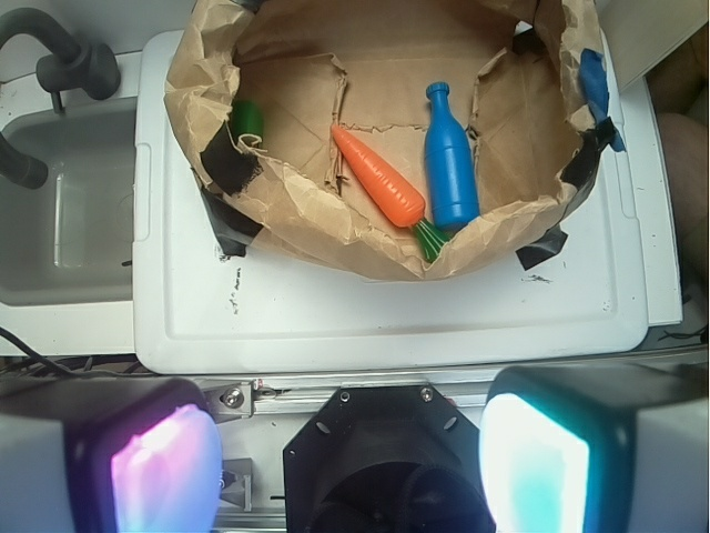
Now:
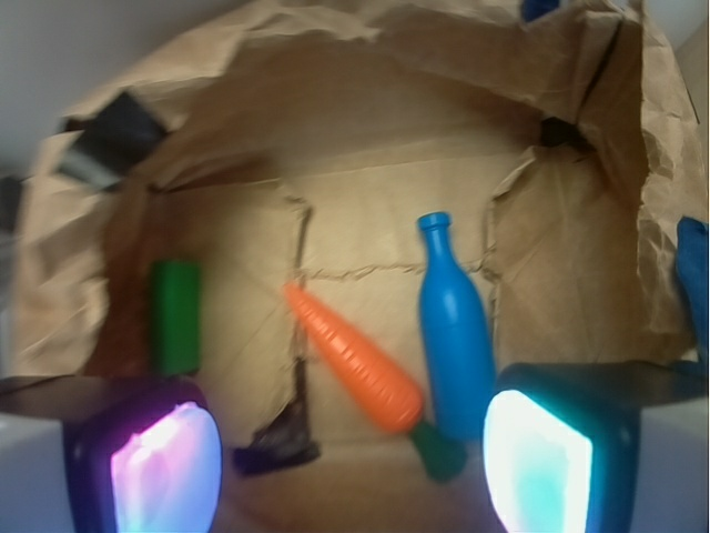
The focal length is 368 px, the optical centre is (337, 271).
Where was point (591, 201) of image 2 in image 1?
[544, 90]
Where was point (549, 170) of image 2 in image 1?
[517, 70]
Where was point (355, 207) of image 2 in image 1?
[381, 84]
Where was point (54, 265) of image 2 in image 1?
[208, 53]
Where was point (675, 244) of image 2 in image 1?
[577, 62]
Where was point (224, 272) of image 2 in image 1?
[282, 123]
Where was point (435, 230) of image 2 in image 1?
[438, 93]
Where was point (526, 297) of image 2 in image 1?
[497, 152]
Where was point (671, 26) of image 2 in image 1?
out of view
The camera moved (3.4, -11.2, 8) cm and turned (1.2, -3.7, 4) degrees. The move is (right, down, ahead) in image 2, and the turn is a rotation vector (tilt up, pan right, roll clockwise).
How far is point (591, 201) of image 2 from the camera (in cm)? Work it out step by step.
In image 1: (544, 90)
Lens distortion: too large to triangulate
Estimated depth ≈ 18.9 cm
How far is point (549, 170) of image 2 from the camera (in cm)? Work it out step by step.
In image 1: (517, 70)
Lens distortion: too large to triangulate
Estimated depth ≈ 19.8 cm
